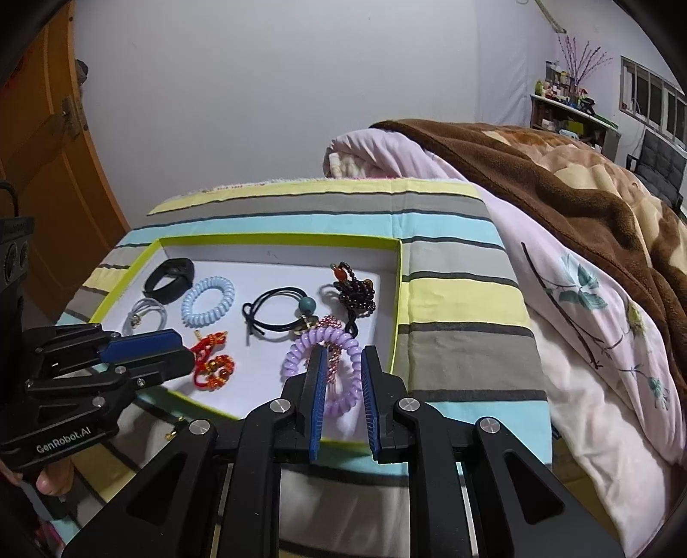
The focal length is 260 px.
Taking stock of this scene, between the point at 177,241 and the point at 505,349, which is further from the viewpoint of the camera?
the point at 177,241

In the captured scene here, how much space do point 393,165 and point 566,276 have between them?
1.217ft

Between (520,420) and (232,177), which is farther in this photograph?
(232,177)

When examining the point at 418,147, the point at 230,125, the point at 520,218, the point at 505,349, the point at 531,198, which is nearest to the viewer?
the point at 505,349

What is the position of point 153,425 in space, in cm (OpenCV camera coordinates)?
(-14.0, 10.2, 13.9)

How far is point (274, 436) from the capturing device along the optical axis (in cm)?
6.7

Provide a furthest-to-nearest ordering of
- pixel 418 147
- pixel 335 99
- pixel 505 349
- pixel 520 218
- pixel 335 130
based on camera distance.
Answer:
pixel 335 130 → pixel 335 99 → pixel 418 147 → pixel 520 218 → pixel 505 349

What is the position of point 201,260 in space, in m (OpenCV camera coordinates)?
(-0.156, -0.031, 0.264)

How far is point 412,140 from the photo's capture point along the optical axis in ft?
1.651

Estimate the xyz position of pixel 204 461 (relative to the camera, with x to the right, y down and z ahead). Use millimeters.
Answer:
(-37, 47, 53)

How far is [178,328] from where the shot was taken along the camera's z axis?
7.82 inches

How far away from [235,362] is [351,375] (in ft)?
0.275

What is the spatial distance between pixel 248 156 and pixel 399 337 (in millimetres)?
1226

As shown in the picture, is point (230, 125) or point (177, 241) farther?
point (230, 125)

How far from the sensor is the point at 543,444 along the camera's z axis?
0.105 m

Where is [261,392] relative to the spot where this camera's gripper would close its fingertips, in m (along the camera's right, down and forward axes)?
(-0.053, 0.031, 0.027)

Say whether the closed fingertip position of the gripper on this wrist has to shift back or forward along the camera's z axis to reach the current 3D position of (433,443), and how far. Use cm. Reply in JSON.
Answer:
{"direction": "back", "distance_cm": 7.0}

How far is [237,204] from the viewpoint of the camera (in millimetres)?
353

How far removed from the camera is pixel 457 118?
1273 millimetres

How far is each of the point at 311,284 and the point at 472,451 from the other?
179 millimetres

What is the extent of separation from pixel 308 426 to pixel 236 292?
17.8cm

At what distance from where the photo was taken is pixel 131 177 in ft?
2.967

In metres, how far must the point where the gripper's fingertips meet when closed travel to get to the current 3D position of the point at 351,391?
0.025

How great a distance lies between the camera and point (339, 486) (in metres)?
0.114

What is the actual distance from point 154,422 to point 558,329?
0.443 metres

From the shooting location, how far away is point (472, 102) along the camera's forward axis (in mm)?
1217

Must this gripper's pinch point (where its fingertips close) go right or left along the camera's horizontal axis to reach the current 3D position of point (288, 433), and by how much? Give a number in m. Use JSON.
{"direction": "left", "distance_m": 0.017}
